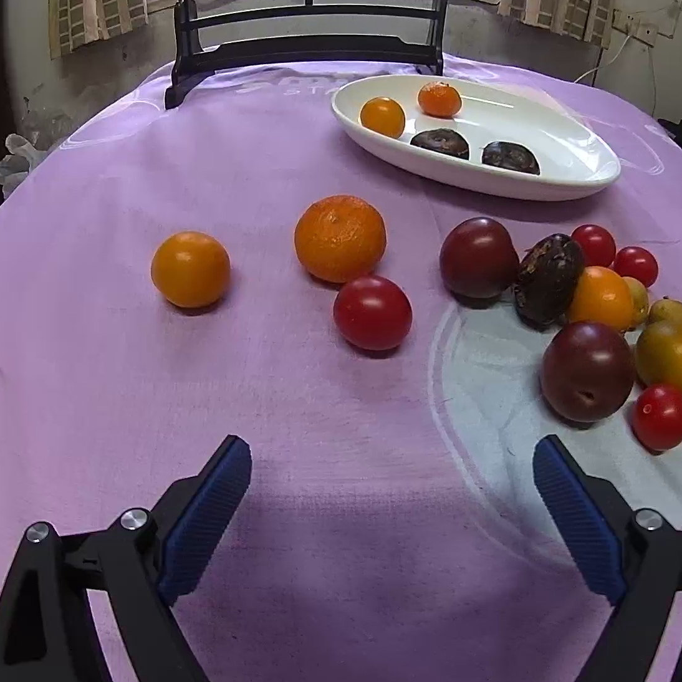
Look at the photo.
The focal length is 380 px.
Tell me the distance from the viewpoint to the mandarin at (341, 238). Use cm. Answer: about 16.8 cm
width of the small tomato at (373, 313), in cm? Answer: about 3.2 cm
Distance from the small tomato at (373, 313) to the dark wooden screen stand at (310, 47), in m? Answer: about 0.459 m
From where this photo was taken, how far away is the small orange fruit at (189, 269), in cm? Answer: about 14.9 cm
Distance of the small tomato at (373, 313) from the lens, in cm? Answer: about 15.0 cm
